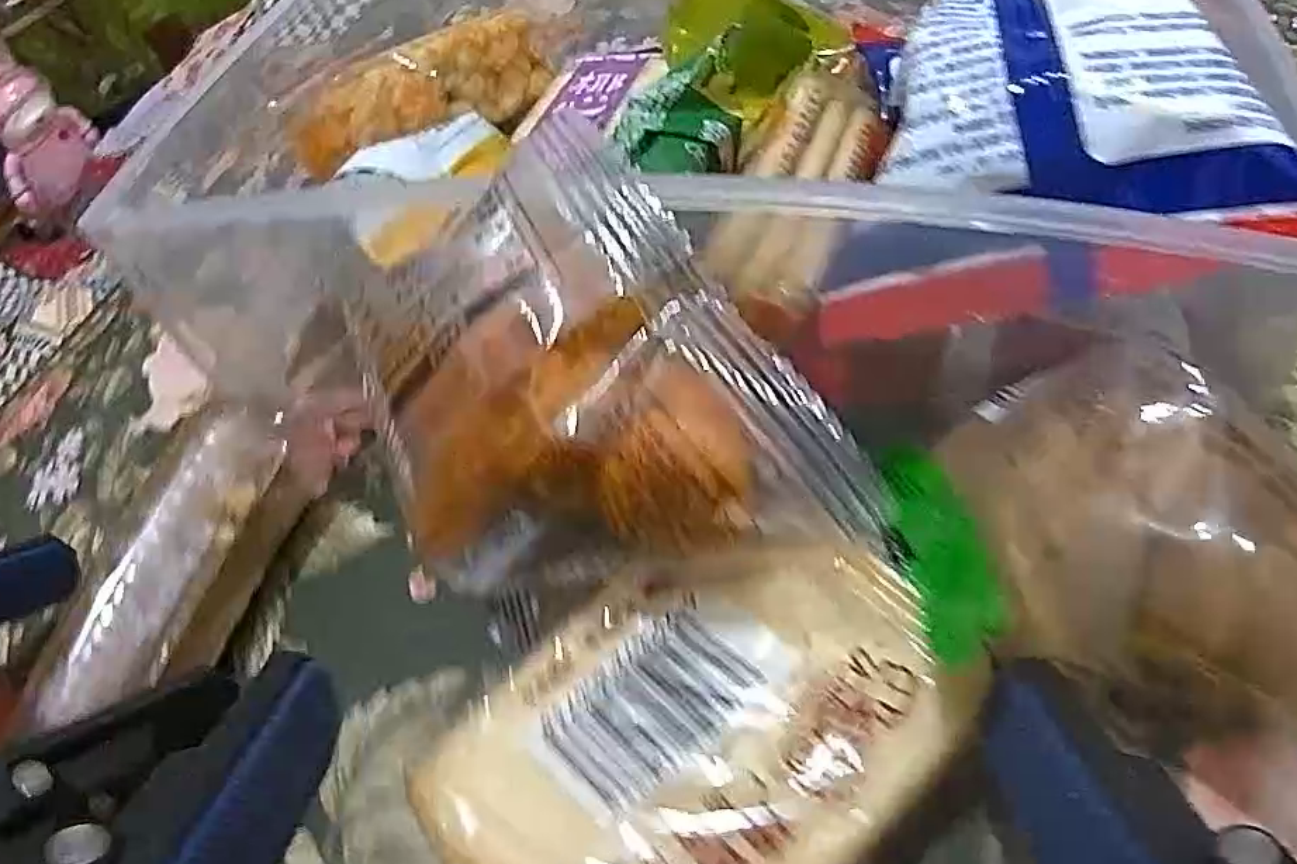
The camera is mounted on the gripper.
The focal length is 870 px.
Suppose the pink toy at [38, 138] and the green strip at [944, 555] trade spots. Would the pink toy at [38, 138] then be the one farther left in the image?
No.
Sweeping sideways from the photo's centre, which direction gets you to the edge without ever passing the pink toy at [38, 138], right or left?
Right.
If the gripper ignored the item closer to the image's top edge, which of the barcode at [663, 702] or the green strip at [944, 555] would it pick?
The barcode.
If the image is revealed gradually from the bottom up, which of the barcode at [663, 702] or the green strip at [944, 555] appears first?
The barcode.
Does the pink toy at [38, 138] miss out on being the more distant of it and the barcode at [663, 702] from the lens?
No.
